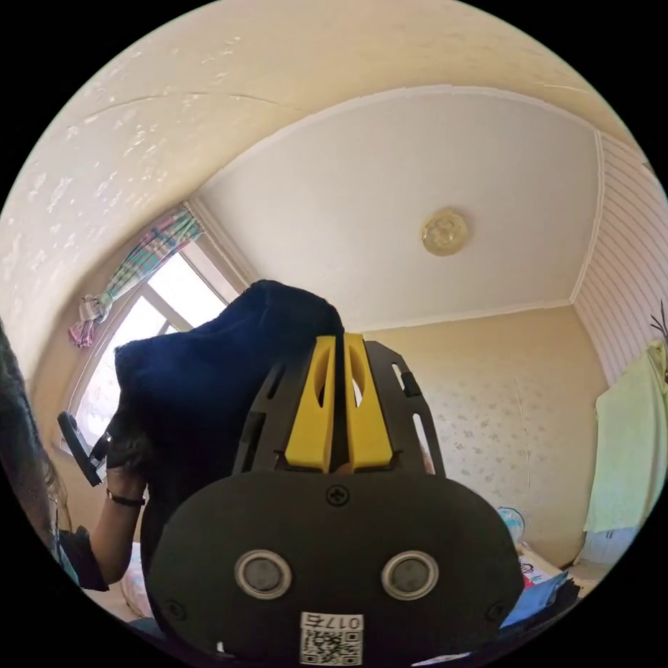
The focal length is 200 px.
How far away does the spot at pixel column 218, row 285 sit from the point where this was shot, in feet? Use a full sentence.
=> The camera sees the spot at pixel column 218, row 285 at a depth of 6.2 ft.
How far away does the spot at pixel column 379, row 206 sit from the point where this was shot, in feet? Use a full sentence.
=> The camera sees the spot at pixel column 379, row 206 at a depth of 4.4 ft.
How far away does the spot at pixel column 492, row 235 sit from the point where this was shot, in feet? Use a full sentence.
=> The camera sees the spot at pixel column 492, row 235 at a depth of 4.0 ft.
How far away does the spot at pixel column 240, row 182 sit from the point where this was shot, in feet? Use a full sentence.
=> The camera sees the spot at pixel column 240, row 182 at a depth of 4.2 ft.
How far away does the spot at pixel column 185, row 207 sit from the point where this was shot, in feet? Use a full sentence.
=> The camera sees the spot at pixel column 185, row 207 at a depth of 4.1 ft.
How far away does the spot at pixel column 350, row 234 sit from the point where this was shot, in feet? Use a full sentence.
=> The camera sees the spot at pixel column 350, row 234 at a depth of 5.2 ft.
For this image, is the spot at pixel column 212, row 248 less than 10 ft away from the camera? True or false?
=> True.
